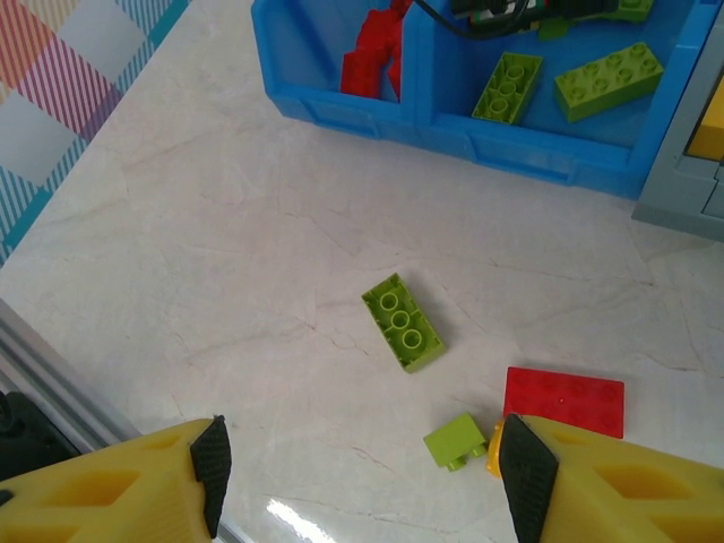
> With x increasing rightward, is the step dx from the red lego at (584,402) to the image centre positive?
no
> Which side of the red lego at (584,402) would I tap, left or right as seen in the image, to move it closer to the green brick at (408,333)?
right
